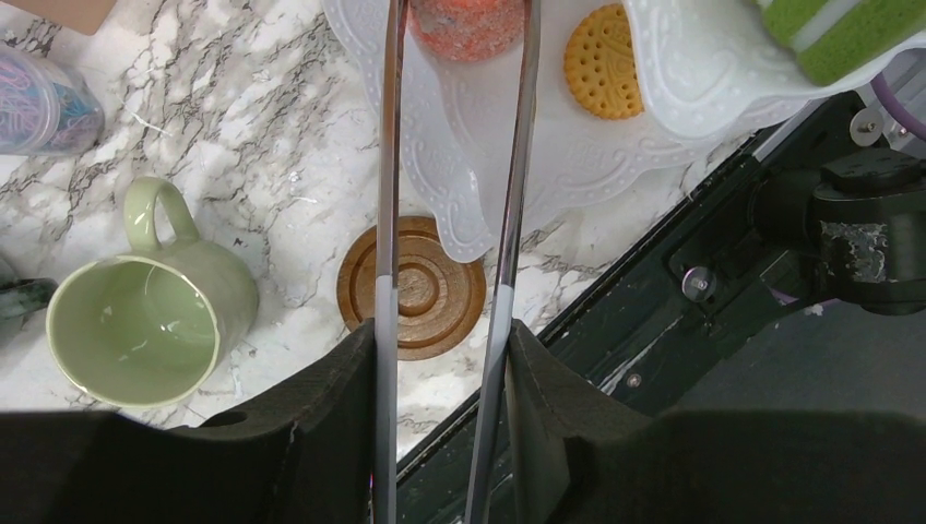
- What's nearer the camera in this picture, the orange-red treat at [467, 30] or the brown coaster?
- the orange-red treat
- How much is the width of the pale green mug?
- ~8.2 cm
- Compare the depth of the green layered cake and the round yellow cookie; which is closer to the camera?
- the green layered cake
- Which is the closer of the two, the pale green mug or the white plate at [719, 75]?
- the white plate
